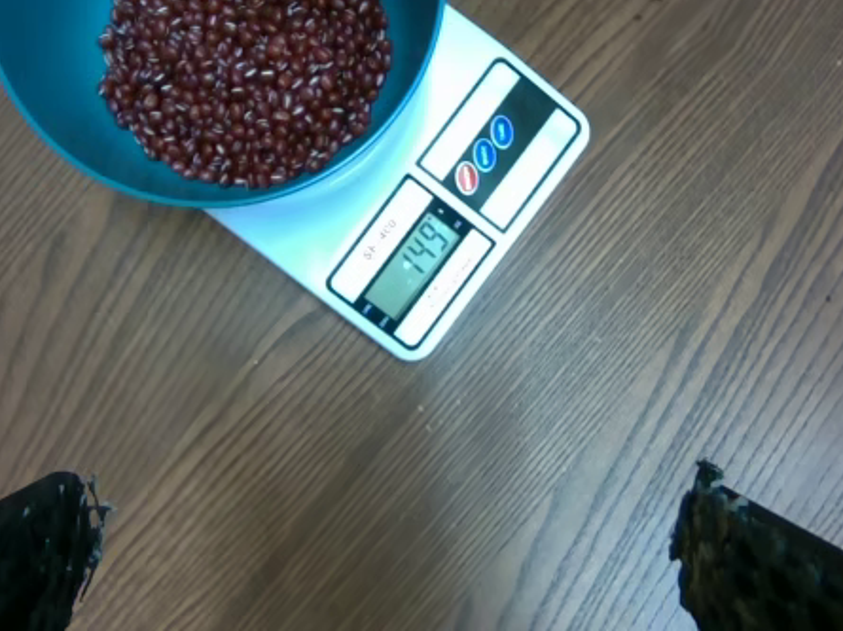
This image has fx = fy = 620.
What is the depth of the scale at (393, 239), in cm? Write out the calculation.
Real size ~ 15.2 cm
Edges: (312, 293), (501, 46)
Size in the image = sqrt((501 - 312)**2 + (293 - 46)**2) = 311 px
Distance from the camera = focal length * real size / size in the image = 620 * 15.2 / 311 = 30.3 cm
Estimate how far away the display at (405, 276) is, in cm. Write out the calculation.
Real size ~ 5.2 cm
Edges: (380, 310), (444, 225)
Size in the image = sqrt((444 - 380)**2 + (310 - 225)**2) = 106 px
Distance from the camera = focal length * real size / size in the image = 620 * 5.2 / 106 = 30.4 cm
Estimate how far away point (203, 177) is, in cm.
26.8
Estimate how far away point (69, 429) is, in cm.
31.3
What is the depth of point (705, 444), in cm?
31.6
